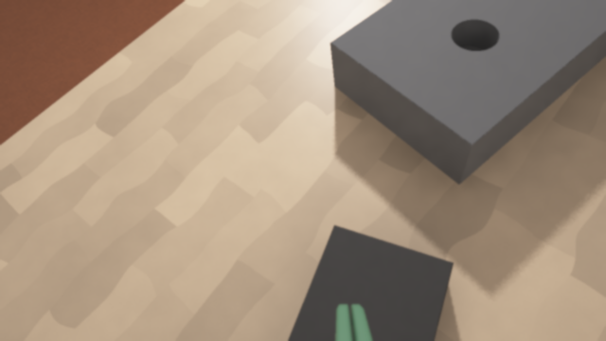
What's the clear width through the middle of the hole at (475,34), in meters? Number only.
0.032
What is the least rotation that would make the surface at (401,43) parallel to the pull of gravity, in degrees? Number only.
90
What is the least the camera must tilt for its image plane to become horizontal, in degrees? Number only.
33
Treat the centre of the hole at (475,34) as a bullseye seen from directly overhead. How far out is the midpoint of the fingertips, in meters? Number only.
0.236
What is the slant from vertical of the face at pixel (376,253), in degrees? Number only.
90
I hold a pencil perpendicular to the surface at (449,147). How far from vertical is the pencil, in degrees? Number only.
90
